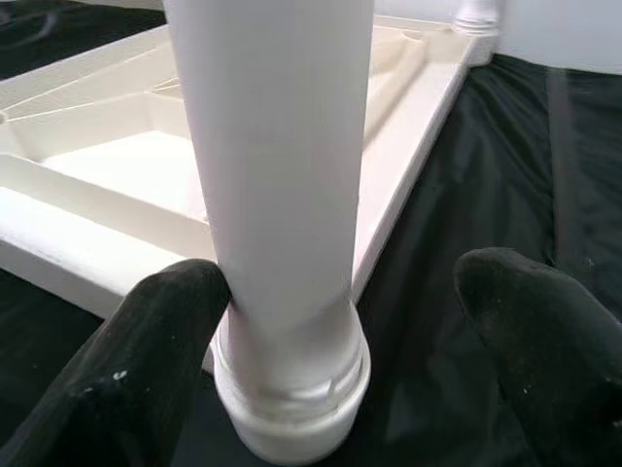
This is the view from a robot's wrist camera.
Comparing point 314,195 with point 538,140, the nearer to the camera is point 314,195.
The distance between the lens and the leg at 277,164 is 0.070 m.
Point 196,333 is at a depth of 0.074 m.
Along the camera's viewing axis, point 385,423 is 0.127 m out.
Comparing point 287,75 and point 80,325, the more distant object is point 80,325.
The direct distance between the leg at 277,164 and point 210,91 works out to 0.017 m.
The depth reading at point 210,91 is 0.067 m.
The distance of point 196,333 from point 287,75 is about 0.049 m.
